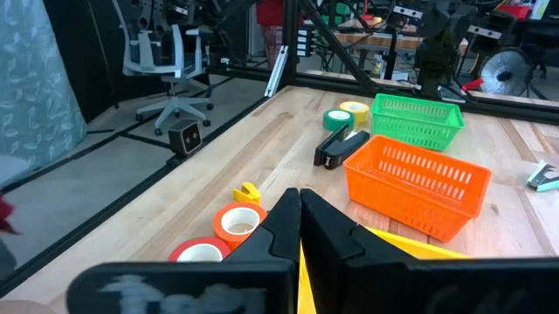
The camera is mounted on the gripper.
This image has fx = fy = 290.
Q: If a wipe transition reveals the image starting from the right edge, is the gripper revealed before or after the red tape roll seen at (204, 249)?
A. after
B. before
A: B. before
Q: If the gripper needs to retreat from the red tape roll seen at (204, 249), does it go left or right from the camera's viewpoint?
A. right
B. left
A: A. right
